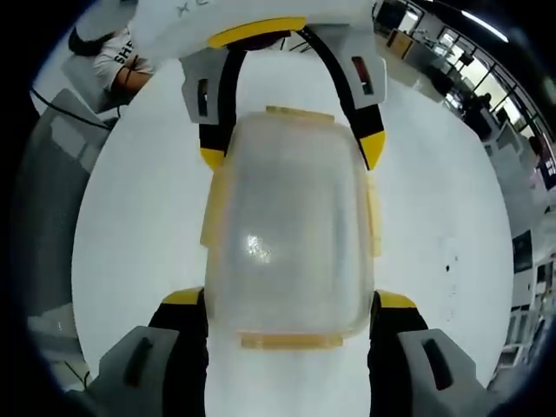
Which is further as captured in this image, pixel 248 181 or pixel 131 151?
pixel 131 151

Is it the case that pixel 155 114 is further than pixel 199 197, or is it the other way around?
pixel 155 114

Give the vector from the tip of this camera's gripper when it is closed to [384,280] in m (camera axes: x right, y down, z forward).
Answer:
(0.104, 0.024, 0.052)

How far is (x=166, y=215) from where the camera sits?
175 mm

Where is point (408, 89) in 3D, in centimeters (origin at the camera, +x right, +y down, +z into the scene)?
(36.8, -36.4, 36.0)

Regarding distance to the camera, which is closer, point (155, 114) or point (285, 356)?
point (285, 356)

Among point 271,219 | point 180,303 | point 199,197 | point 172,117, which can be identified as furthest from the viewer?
point 172,117

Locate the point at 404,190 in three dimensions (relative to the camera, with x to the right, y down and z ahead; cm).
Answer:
(17.2, -3.0, 22.3)

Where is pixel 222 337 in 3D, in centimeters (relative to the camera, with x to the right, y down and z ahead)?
(-6.1, 12.4, 14.3)

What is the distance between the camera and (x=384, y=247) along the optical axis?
7.56 inches

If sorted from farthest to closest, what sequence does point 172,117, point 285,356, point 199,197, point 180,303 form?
point 172,117
point 199,197
point 285,356
point 180,303

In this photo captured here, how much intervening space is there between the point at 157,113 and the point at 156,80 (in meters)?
0.156

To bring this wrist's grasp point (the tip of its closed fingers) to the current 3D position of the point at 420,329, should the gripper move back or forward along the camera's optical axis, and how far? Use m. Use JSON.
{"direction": "back", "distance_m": 0.077}

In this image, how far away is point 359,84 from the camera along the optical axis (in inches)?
3.13

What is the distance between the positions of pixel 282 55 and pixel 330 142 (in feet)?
1.183

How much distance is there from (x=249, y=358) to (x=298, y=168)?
0.604 feet

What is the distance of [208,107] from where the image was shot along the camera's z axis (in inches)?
3.72

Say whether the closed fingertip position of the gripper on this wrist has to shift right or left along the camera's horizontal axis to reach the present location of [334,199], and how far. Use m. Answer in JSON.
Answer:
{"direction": "right", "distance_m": 0.025}

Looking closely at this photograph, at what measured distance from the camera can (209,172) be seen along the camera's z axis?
7.75 inches

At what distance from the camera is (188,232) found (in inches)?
6.79

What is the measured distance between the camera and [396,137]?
0.259m

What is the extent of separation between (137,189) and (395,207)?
337mm

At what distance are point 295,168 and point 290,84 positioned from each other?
0.775ft

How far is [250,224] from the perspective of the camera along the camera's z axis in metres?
0.121

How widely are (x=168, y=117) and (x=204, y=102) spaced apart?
0.654 ft

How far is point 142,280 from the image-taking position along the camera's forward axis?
0.148 m

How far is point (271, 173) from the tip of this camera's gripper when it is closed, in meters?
0.086
